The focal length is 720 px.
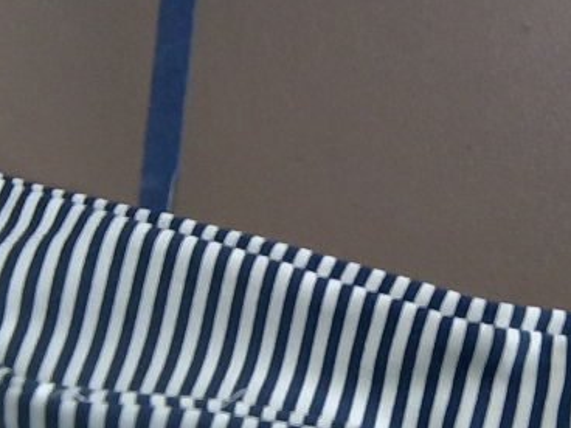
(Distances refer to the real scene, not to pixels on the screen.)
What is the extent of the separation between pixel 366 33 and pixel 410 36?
0.011 meters

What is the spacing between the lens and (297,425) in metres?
0.158

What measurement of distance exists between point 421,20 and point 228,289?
0.272ft

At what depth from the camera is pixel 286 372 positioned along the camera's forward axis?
171mm

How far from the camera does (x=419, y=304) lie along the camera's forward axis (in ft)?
0.549

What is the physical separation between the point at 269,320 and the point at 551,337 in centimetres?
6.6

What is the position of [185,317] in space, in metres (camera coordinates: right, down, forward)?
(-0.025, 0.025, 0.178)

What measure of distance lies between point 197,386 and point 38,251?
2.15 inches

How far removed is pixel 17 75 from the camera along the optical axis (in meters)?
0.204

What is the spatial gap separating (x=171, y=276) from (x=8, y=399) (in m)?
0.045

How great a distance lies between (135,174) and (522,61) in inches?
4.05

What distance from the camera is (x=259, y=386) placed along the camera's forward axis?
0.170 m

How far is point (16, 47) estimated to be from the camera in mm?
205

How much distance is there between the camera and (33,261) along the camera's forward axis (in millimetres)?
187

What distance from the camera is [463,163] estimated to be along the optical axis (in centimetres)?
17.3

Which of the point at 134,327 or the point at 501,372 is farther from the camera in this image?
the point at 134,327

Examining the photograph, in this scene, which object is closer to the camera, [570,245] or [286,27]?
[570,245]

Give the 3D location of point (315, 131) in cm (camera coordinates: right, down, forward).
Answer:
(0.8, -2.1, 18.3)

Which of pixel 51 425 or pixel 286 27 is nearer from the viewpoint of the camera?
pixel 51 425

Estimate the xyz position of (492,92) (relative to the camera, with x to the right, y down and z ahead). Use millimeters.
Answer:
(51, -30, 174)

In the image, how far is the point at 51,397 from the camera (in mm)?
165
